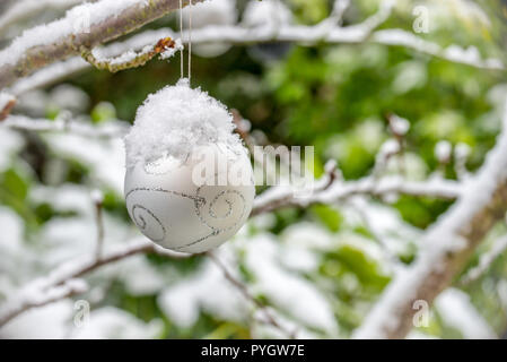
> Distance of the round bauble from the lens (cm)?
Roughly 43.9 centimeters from the viewpoint.
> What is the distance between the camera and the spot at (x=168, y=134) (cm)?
Approximately 44.3 centimeters.
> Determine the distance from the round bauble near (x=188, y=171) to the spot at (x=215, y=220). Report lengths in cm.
Around 3.0 centimeters, point to point.
